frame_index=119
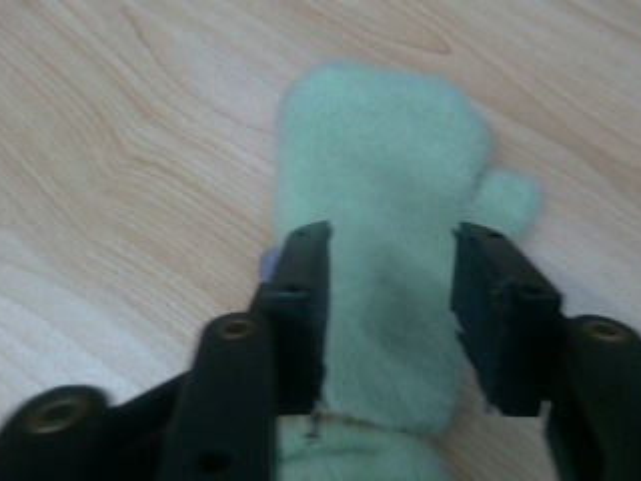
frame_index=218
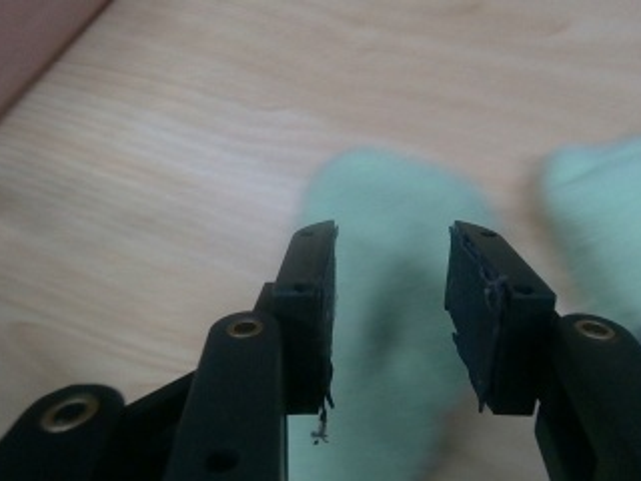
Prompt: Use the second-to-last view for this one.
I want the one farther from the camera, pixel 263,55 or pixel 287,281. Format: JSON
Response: {"estimate": "pixel 263,55"}

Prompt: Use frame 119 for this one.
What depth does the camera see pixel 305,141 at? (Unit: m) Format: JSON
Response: {"estimate_m": 0.132}

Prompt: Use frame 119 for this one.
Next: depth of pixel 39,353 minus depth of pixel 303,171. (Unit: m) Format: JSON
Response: {"estimate_m": 0.020}

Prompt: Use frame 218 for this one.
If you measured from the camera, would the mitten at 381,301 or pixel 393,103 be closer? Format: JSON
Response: {"estimate": "mitten at 381,301"}

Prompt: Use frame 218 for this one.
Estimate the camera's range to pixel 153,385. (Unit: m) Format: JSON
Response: {"estimate_m": 0.156}

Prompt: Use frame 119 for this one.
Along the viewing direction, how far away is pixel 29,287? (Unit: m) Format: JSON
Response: {"estimate_m": 0.156}

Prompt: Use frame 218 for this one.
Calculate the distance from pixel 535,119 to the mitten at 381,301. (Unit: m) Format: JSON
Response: {"estimate_m": 0.116}

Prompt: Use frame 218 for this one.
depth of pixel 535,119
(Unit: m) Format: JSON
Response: {"estimate_m": 0.179}

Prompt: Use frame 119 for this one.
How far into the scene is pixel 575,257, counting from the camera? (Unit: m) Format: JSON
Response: {"estimate_m": 0.143}

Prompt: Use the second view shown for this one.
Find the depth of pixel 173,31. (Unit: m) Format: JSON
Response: {"estimate_m": 0.237}

